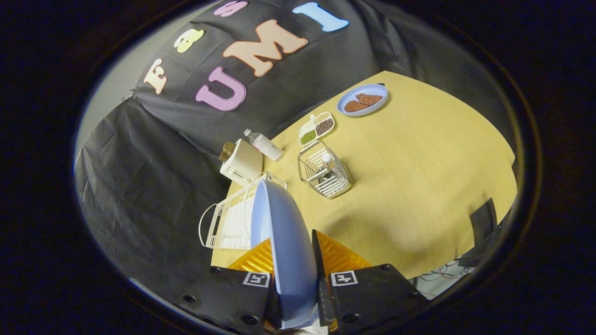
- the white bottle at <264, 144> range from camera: 57 centimetres.
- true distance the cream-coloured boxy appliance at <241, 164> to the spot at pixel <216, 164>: 57 centimetres.
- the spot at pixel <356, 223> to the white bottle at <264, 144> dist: 46 centimetres.
